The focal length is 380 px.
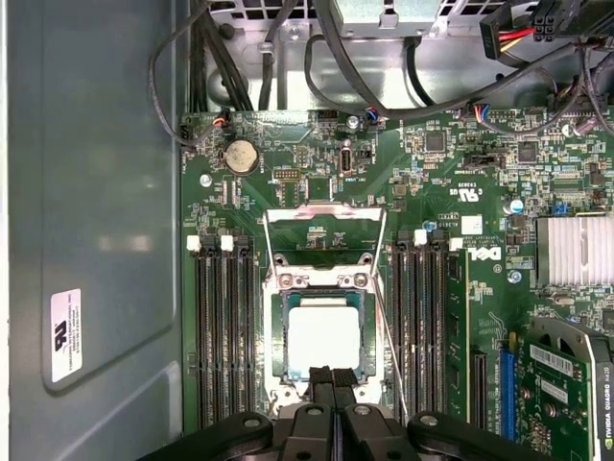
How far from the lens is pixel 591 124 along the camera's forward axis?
22.8cm

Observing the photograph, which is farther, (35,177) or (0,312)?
(35,177)

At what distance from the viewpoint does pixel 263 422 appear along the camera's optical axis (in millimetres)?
101

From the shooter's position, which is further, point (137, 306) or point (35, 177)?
point (137, 306)

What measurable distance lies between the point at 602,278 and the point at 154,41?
0.976 ft

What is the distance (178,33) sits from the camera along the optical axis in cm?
21.9

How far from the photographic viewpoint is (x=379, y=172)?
0.790 ft

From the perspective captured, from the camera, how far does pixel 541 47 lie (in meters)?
0.250

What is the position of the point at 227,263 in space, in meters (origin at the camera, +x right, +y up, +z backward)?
(-0.049, -0.018, -0.238)

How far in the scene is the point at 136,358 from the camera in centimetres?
18.6

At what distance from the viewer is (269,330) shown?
240 mm

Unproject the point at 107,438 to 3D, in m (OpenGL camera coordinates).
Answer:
(-0.086, -0.087, -0.162)

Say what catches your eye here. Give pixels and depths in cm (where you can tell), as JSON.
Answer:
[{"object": "thin silvery cover", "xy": [325, 212], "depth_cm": 23.4}, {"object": "dark square socket", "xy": [286, 338], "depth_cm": 23.6}, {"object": "green circuit board", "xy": [289, 144], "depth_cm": 24.2}, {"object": "thin wire lever", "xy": [389, 327]}]

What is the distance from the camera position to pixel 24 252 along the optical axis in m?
0.114

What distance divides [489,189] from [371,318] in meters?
0.110

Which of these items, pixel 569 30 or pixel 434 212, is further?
pixel 434 212

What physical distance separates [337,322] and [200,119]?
0.155 metres

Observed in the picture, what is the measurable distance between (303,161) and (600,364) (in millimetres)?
185
